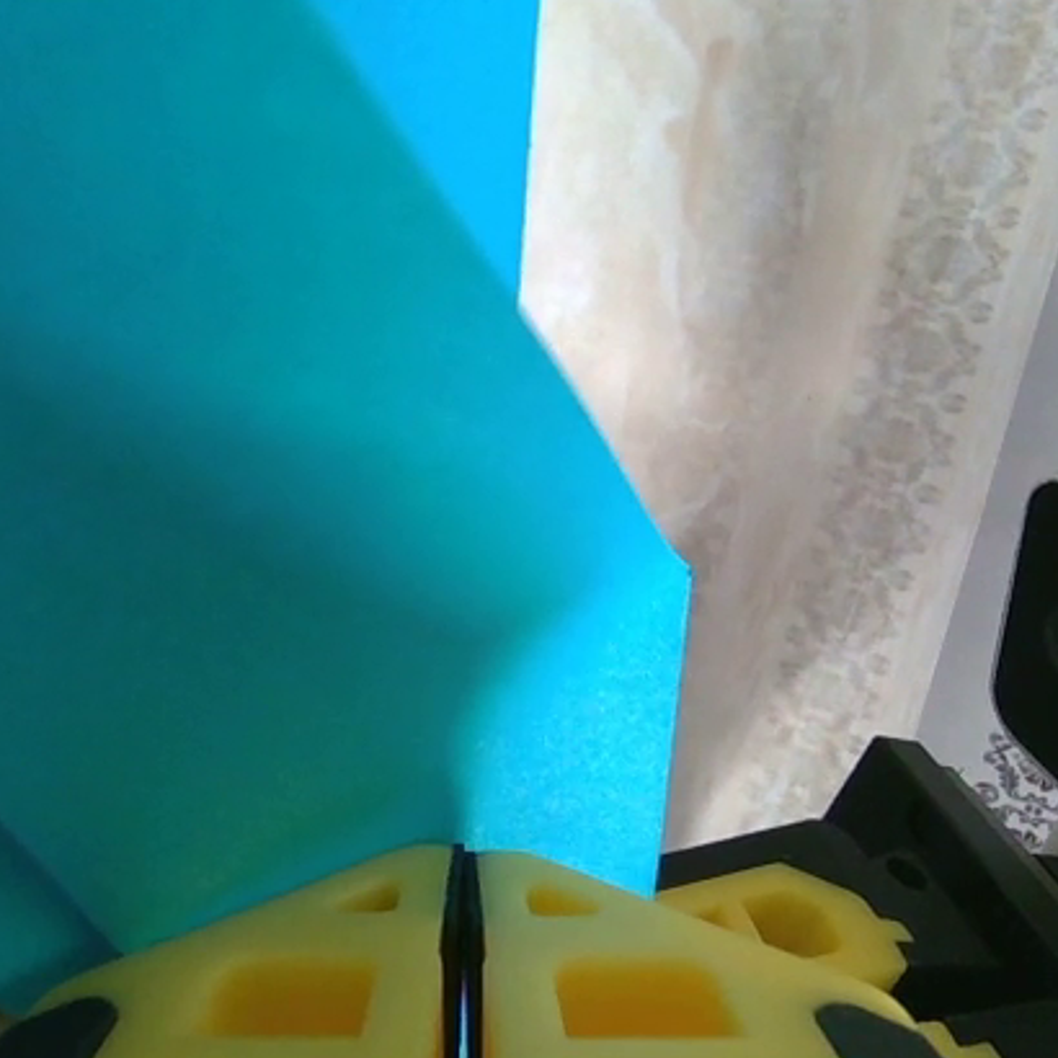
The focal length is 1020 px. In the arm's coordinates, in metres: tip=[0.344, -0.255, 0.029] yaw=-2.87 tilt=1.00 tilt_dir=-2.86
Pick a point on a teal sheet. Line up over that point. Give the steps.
Teal sheet: at (138, 393)
Spot straight below the gripper: (355, 843)
Gap right in the image ~ -0.021 m
Gap up in the image ~ 0.052 m
Image right, in the arm's axes = (cos(yaw), sin(yaw)) = (cos(-2.87), sin(-2.87)) = (-0.963, -0.268)
Image up, in the arm's axes = (-sin(yaw), cos(yaw)) = (0.268, -0.963)
Move = gap right * image right + gap up * image up = -0.021 * (-0.963, -0.268) + 0.052 * (0.268, -0.963) = (0.034, -0.044) m
Target = tip + move = (0.344, -0.255) + (0.034, -0.044) = (0.378, -0.299) m
Length of the move = sqrt(0.034**2 + (-0.044)**2) = 0.056 m
Lined up already (within 0.02 m)? 0.056 >= 0.02, so no
